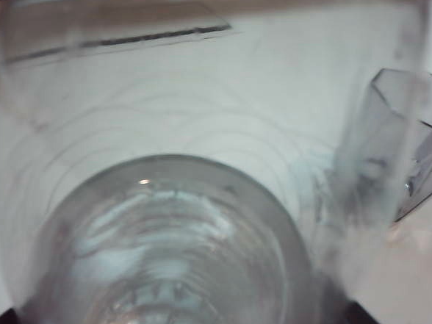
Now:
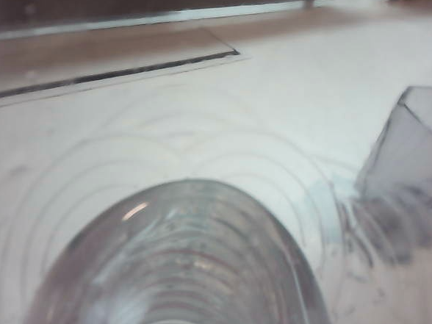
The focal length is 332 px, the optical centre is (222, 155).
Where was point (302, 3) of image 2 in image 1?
out of view
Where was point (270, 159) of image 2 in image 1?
[256, 132]
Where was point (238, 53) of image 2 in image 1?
[229, 26]
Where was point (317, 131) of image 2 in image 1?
[302, 108]
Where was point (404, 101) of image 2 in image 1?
[375, 83]
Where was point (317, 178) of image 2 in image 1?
[298, 152]
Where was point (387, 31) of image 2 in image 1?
[380, 11]
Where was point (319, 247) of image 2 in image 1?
[295, 213]
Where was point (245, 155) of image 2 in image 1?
[232, 128]
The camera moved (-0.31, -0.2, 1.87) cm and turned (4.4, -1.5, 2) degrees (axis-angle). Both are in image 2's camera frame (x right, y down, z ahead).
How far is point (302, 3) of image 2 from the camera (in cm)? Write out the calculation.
Match in image 1: out of view, so can't triangulate
Depth by eye ≈ 72.5 cm
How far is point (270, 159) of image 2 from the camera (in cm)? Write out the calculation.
Match in image 1: (256, 132)
Lens distortion: small
Without the rotation = (256, 132) rotated by (-4.4, 1.5, -2) degrees = (264, 156)
Parallax in x = 264 - 270 = -6 px, too small to triangulate
Depth by eye ≈ 31.3 cm
